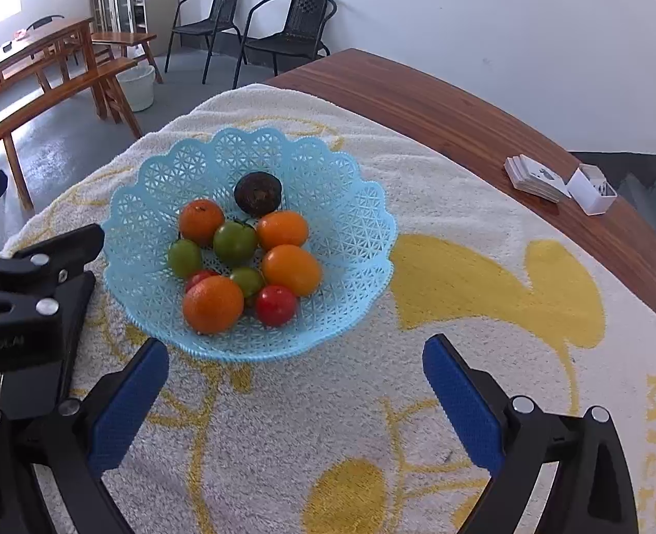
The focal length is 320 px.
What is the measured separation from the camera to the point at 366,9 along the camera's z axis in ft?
4.860

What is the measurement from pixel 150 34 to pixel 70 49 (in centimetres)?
71.5

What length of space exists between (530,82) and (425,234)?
5.759 feet

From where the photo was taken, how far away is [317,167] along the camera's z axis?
0.911ft

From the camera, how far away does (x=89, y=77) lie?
43.86 inches

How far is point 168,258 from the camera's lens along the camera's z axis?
0.724 feet

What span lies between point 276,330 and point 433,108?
1.641 ft

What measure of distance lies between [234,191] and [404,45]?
1.882 m

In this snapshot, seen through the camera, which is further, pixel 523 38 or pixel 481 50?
pixel 481 50

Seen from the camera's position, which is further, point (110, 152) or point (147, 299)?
point (110, 152)

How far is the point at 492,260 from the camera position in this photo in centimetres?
30.0

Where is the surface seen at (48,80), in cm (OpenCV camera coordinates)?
(-288.4, -194.0, 190.0)

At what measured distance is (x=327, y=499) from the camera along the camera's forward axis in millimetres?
161

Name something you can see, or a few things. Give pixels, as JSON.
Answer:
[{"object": "small white box", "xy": [595, 192]}]

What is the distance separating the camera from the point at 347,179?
267mm

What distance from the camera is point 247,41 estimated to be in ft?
5.415

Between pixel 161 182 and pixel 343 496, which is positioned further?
pixel 161 182

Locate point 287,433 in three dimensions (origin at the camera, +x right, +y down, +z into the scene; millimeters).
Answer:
(-24, 107, 184)
